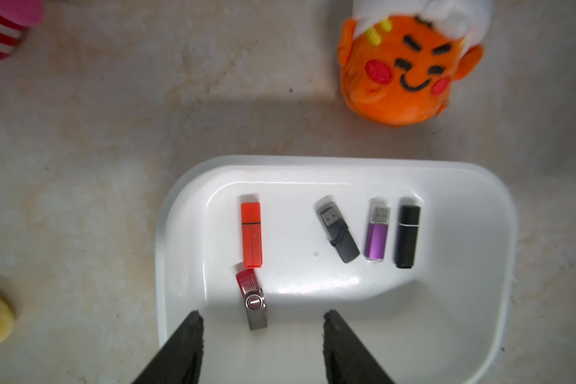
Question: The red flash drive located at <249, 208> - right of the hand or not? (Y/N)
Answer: N.

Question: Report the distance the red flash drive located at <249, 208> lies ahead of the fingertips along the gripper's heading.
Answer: 4.4 inches ahead.

